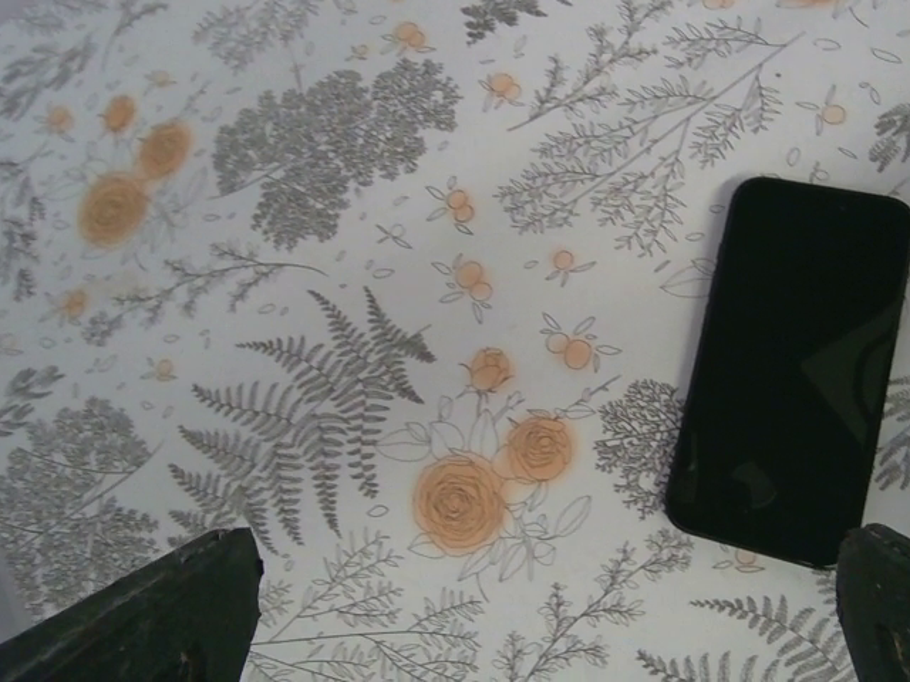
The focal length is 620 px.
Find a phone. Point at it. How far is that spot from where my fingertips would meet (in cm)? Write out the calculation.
Where the fingertips would meet: pixel (546, 561), depth ≈ 9.5 cm
Phone: pixel (768, 482), depth ≈ 23.3 cm
Ahead = object depth - fingertip depth = 23.3 - 9.5 = 13.8 cm
Right of the fingertips ≈ 8.7 cm
Down from the fingertips ≈ 2.0 cm
Total distance = sqrt(ahead^2 + right^2 + down^2) = sqrt(13.8^2 + 8.7^2 + 2.0^2) = 16.4 cm
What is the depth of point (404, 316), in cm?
27.8
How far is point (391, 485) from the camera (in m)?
0.265
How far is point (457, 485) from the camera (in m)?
0.260
